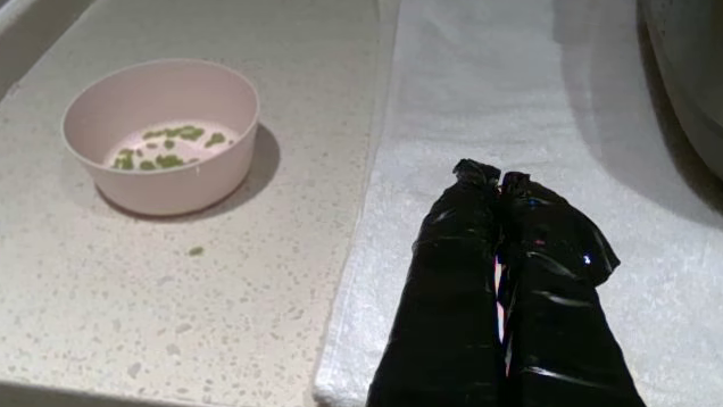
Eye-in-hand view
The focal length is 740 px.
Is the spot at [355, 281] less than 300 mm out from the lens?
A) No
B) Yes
A) No
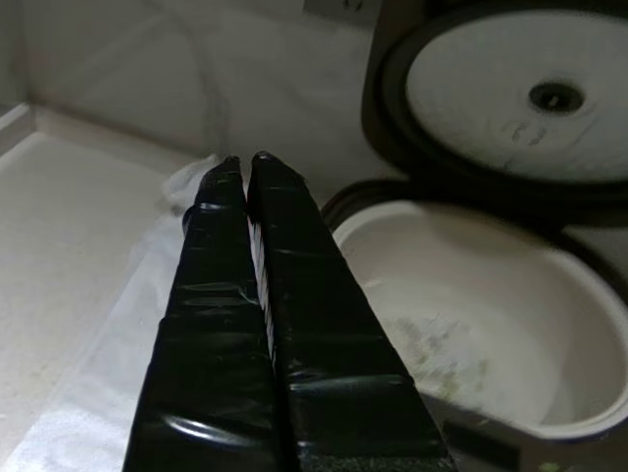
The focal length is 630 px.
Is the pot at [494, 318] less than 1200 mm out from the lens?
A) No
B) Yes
B) Yes
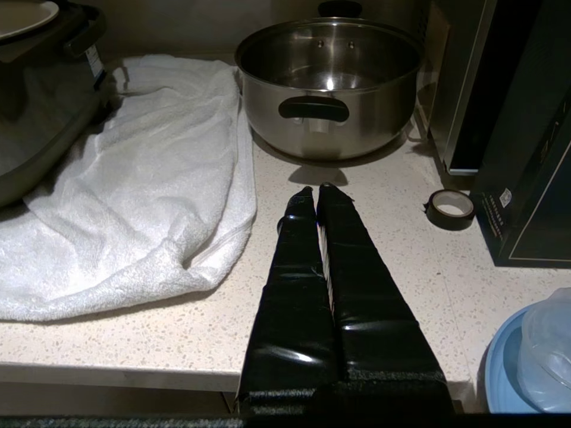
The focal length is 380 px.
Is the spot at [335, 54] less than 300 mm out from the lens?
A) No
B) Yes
A) No
